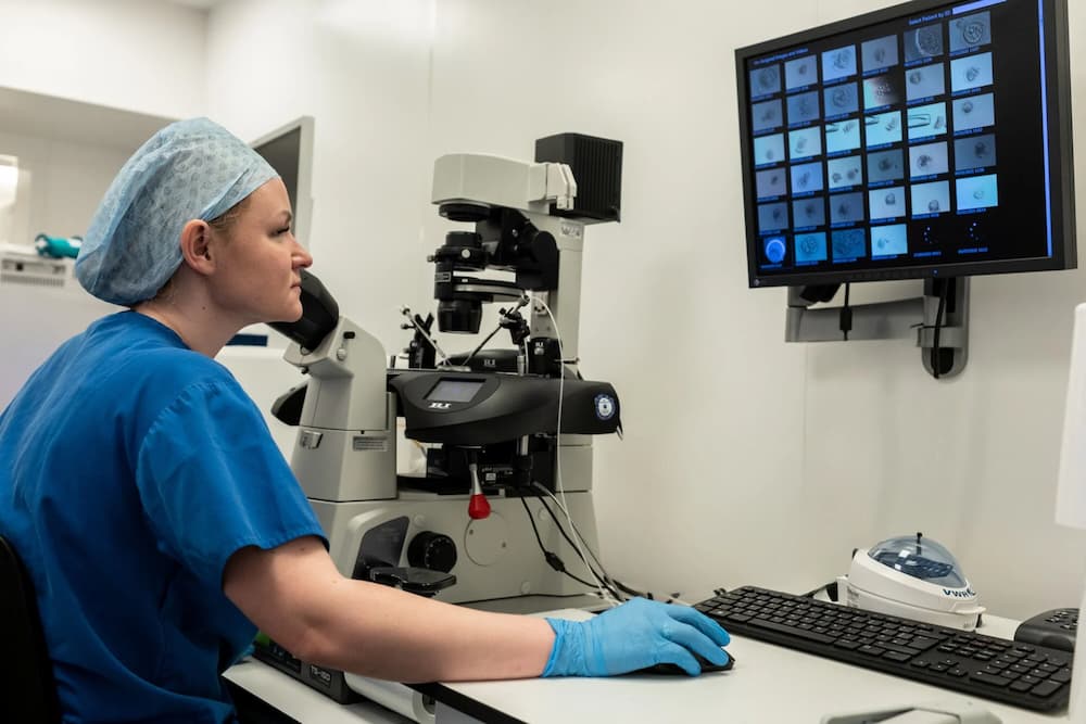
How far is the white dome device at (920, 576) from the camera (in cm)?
122.3
